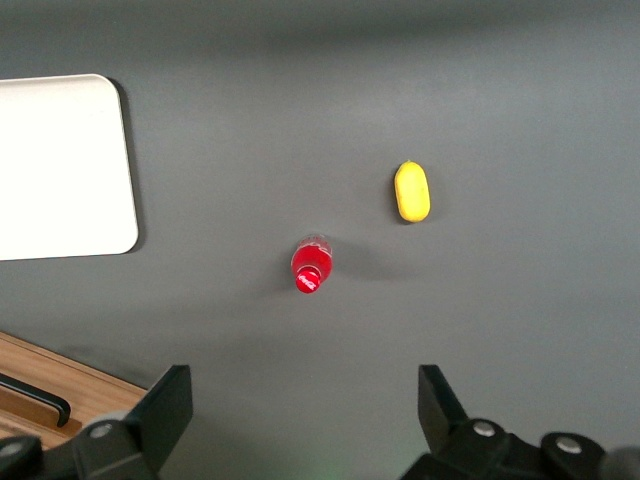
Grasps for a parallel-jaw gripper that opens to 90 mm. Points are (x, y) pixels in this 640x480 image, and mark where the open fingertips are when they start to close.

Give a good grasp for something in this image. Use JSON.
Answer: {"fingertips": [[279, 270], [337, 266]]}

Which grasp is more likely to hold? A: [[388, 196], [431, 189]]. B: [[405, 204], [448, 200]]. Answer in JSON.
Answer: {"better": "A", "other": "finger_hits_object"}

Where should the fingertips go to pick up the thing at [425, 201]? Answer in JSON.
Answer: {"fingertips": [[387, 195], [431, 188]]}

